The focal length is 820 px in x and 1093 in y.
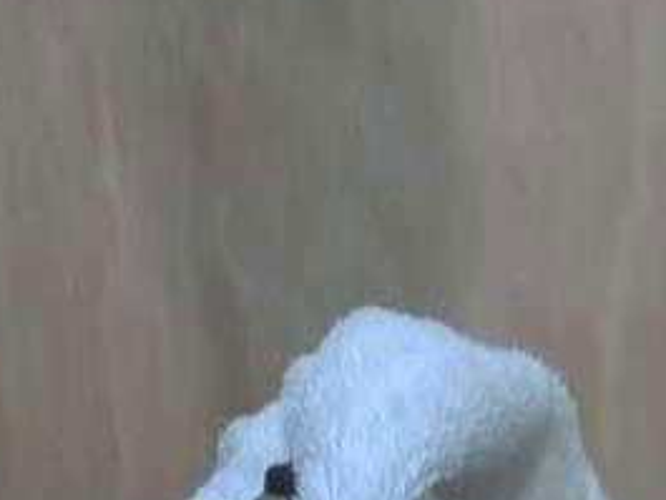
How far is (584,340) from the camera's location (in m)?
0.390

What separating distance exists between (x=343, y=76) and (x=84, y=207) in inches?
5.00

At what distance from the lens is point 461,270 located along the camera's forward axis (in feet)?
1.252

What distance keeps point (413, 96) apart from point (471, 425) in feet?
0.600

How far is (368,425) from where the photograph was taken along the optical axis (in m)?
0.197

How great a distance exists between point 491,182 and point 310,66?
9.0 centimetres

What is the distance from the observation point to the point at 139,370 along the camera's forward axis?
391 mm

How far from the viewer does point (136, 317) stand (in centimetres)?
38.6

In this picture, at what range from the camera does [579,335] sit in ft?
1.277

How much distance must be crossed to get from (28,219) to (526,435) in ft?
0.836

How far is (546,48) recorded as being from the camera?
0.359 meters

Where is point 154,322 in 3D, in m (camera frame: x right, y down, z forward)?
(-0.085, 0.026, 0.386)

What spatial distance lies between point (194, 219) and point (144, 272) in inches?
1.23

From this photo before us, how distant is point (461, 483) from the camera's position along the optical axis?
0.648 ft

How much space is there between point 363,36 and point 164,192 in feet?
0.342

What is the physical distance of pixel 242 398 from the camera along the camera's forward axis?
0.393 metres

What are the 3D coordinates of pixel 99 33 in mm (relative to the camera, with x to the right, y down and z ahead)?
(-103, -72, 354)

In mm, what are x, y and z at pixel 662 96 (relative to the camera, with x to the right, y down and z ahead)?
(144, -51, 365)
